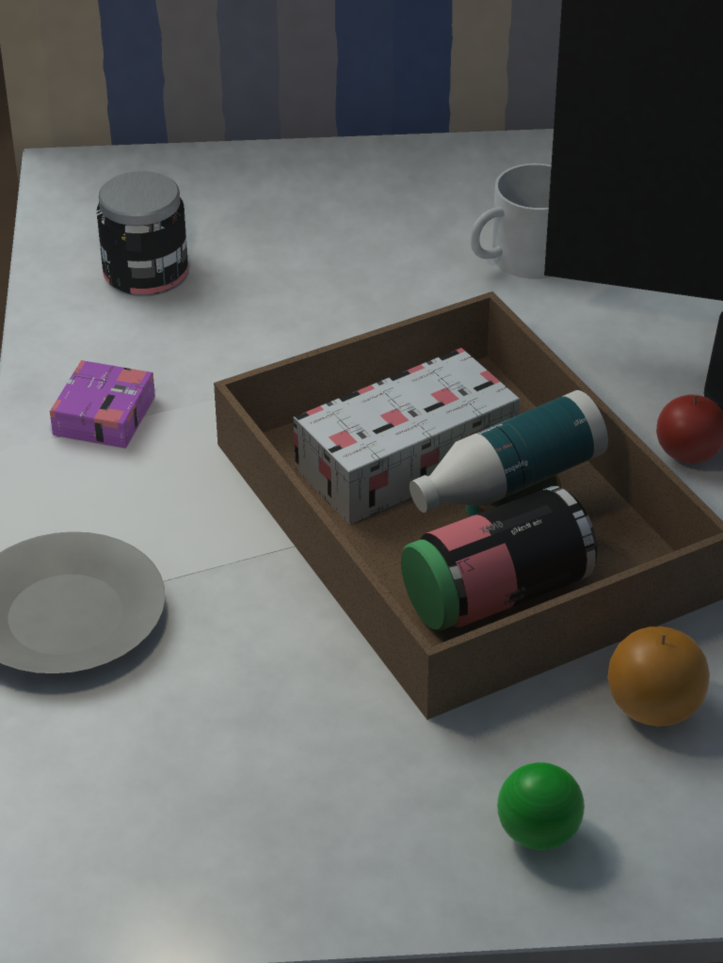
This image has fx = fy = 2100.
For the mug seen at (518,221) versus the jar seen at (499,559), the deeper object is the mug.
For the ball seen at (540,806) versus the box seen at (103,403), the deeper object is the box.
For the spot at pixel (137,92) versus the spot at pixel (447,310), the deeper object is the spot at pixel (137,92).
For the spot at pixel (387,6) versus the spot at pixel (28,884), the deeper object is the spot at pixel (387,6).
For the spot at pixel (144,39) versus the spot at pixel (378,526), the deeper object is the spot at pixel (144,39).
